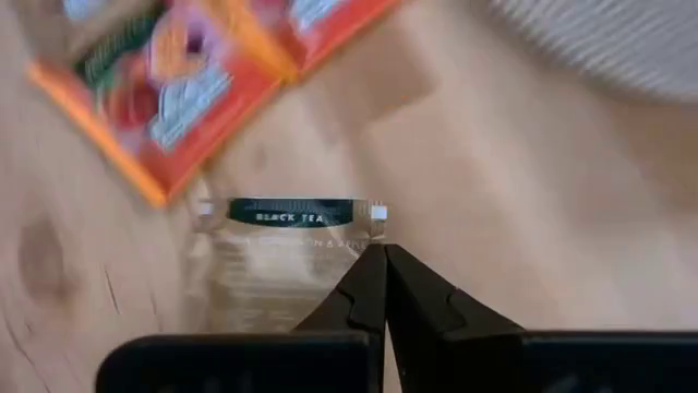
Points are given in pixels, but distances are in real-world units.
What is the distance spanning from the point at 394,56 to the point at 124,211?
0.11 m

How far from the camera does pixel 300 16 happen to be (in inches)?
5.05

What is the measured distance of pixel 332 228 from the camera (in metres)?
0.12

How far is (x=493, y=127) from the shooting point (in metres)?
0.12

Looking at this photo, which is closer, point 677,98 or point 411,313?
point 411,313

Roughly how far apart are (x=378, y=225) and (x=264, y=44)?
7.8cm

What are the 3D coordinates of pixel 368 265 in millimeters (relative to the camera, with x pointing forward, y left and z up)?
(88, -3, -17)

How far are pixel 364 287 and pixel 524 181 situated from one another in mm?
75

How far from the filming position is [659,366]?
3.6 centimetres

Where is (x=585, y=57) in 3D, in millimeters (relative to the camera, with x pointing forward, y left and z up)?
(116, -76, 46)

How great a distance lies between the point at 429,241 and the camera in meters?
0.12

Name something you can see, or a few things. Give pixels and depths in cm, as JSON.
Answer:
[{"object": "loose orange sachets", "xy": [164, 88], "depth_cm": 12.8}, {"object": "pale black tea sachet", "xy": [286, 262], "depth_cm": 12.0}]

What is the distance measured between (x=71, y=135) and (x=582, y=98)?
188 millimetres

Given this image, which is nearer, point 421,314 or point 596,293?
point 421,314

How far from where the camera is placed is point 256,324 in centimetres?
11.8

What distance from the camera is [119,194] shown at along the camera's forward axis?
13.0 centimetres

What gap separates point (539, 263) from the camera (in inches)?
4.55

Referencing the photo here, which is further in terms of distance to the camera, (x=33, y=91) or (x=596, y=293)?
(x=33, y=91)
